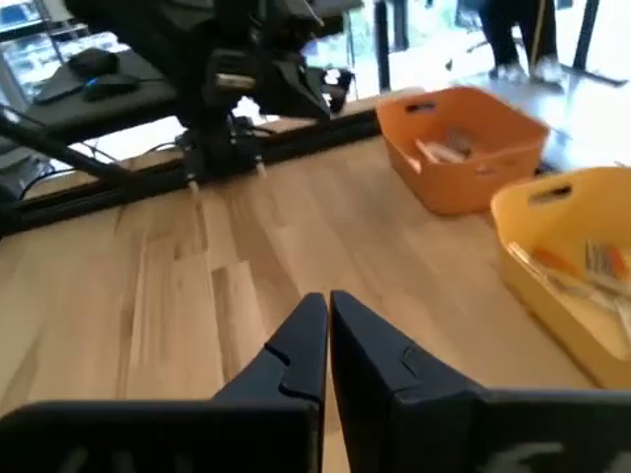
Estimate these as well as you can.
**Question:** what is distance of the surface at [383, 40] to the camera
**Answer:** about 251.9 cm

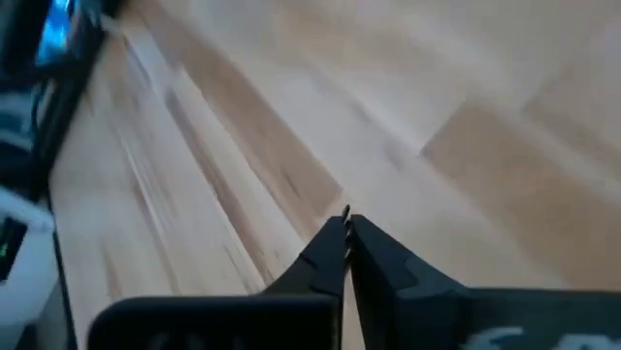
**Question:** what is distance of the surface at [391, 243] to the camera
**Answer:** about 8.1 cm

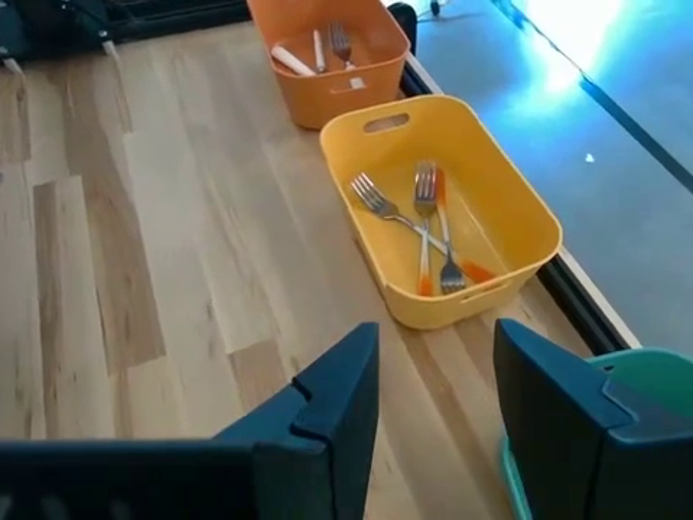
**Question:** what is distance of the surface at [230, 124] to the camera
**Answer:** about 53.9 cm

